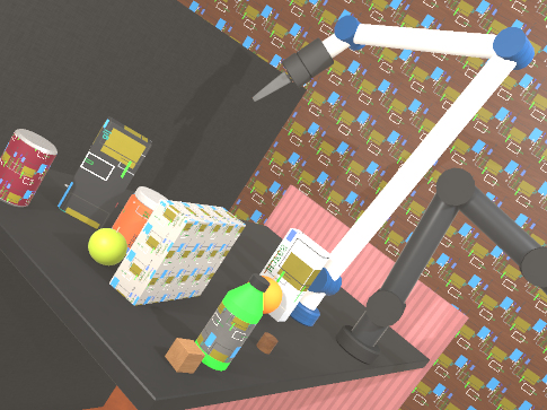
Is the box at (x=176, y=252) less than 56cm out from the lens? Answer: No
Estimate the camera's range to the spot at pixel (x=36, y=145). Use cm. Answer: 105.5cm
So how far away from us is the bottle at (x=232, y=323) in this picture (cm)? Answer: 96.4cm
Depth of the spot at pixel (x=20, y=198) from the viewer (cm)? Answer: 107.6cm
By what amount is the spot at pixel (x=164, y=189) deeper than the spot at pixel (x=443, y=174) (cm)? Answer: 54.2cm
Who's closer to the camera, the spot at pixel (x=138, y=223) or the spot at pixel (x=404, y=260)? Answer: The spot at pixel (x=138, y=223)
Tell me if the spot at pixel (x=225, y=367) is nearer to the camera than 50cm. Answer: No
